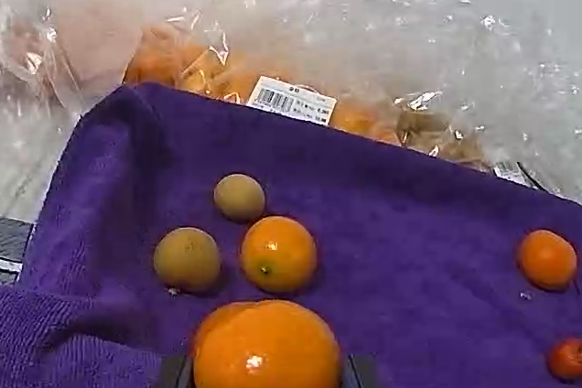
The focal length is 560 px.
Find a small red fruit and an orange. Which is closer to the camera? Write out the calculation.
Small red fruit: at (571, 358), depth ≈ 24.7 cm
Orange: at (267, 370), depth ≈ 10.6 cm
Compare the depths: 10.6 < 24.7
Answer: orange
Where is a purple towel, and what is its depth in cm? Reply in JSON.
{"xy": [395, 324], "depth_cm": 25.6}
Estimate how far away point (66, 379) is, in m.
0.139
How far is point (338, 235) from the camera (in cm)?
30.4
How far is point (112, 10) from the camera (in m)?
0.339
